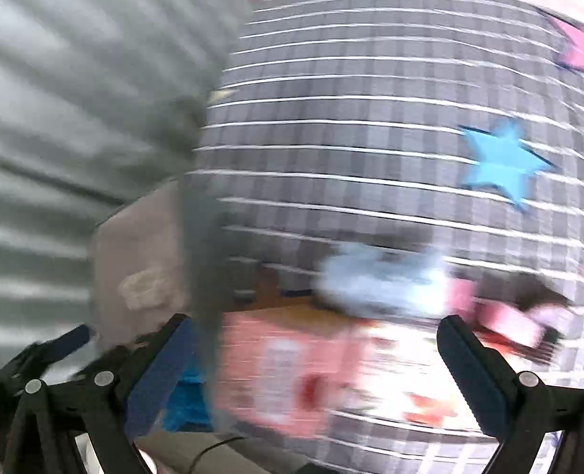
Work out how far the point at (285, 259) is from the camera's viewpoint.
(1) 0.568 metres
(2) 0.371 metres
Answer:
(2) 0.371 metres
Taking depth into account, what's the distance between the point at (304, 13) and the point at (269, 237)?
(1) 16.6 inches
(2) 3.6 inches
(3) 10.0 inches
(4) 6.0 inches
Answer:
(1) 16.6 inches
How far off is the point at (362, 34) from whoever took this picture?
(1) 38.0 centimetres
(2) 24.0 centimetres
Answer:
(1) 38.0 centimetres
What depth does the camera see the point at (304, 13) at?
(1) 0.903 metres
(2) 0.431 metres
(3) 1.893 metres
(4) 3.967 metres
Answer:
(2) 0.431 metres
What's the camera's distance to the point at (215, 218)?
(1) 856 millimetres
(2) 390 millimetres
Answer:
(2) 390 millimetres
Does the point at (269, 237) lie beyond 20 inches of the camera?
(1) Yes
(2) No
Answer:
(2) No
